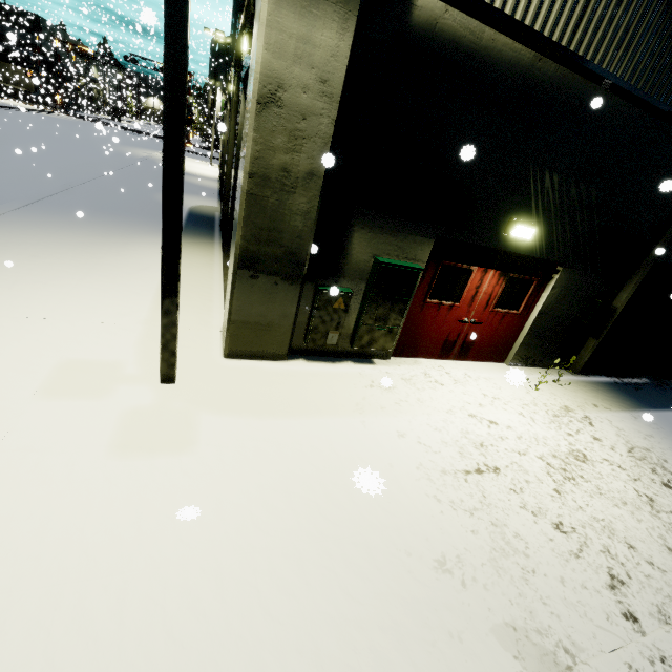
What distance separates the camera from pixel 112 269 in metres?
6.88

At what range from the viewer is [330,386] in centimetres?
510

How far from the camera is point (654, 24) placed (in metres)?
4.64

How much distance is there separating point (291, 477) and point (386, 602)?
137cm

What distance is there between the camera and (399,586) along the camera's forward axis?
2828 millimetres

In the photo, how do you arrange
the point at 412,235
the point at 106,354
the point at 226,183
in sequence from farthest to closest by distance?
the point at 226,183 → the point at 412,235 → the point at 106,354

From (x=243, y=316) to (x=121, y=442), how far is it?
84.0 inches

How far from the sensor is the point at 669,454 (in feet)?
19.1

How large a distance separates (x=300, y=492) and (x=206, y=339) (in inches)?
121

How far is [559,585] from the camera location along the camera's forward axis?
3.20 metres

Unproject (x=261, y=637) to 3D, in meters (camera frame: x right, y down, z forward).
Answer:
(-0.51, 2.08, 2.32)

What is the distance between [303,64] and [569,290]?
20.8 feet

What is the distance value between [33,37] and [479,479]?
75478 millimetres

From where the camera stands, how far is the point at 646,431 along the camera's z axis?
6375 mm

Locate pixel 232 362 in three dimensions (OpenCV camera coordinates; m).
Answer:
(-1.55, 0.40, 5.04)

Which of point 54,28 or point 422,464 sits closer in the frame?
point 422,464

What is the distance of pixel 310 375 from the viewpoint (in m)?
5.23

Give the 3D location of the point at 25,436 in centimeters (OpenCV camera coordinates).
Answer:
(-295, 95, 319)

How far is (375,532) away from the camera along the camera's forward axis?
10.5ft

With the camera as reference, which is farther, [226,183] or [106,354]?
[226,183]

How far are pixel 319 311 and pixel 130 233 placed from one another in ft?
23.1

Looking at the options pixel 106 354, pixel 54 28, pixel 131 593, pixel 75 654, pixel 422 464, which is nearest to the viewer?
pixel 75 654

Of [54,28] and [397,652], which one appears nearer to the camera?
[397,652]
